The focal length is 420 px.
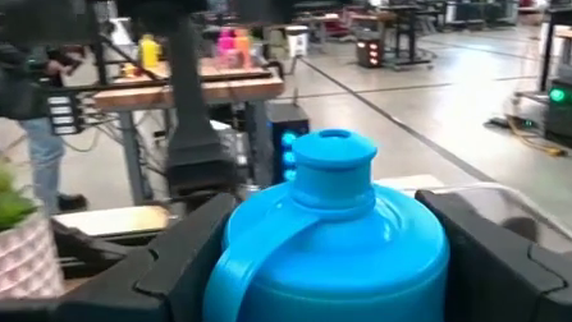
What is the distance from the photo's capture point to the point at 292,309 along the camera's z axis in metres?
0.073

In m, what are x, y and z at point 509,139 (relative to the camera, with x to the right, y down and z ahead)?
(1.760, -0.168, 3.225)

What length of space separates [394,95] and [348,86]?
67.7cm

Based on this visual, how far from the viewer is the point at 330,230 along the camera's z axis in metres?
0.081

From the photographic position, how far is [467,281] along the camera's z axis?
8.0 centimetres

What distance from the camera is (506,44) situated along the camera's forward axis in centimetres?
541.6

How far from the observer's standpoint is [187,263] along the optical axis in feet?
0.228

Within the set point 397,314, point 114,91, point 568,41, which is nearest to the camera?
point 397,314

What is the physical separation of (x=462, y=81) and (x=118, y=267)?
5409 mm

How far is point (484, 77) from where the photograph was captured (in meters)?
5.021

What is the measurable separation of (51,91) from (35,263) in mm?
1581

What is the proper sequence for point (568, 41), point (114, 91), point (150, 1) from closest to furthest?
point (150, 1) < point (114, 91) < point (568, 41)

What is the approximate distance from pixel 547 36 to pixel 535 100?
0.557 m

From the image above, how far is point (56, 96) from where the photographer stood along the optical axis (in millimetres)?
1757

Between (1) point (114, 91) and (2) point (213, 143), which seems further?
(1) point (114, 91)

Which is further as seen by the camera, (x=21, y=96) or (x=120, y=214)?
(x=21, y=96)

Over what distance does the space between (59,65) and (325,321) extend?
6.627 feet

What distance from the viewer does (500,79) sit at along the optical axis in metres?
4.851

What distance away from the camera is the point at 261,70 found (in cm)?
196.5

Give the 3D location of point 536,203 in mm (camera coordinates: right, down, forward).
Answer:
(1402, 237, 2307)

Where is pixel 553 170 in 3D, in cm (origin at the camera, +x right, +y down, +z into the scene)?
(174.9, 6.1, 268.5)

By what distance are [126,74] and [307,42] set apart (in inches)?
211.82
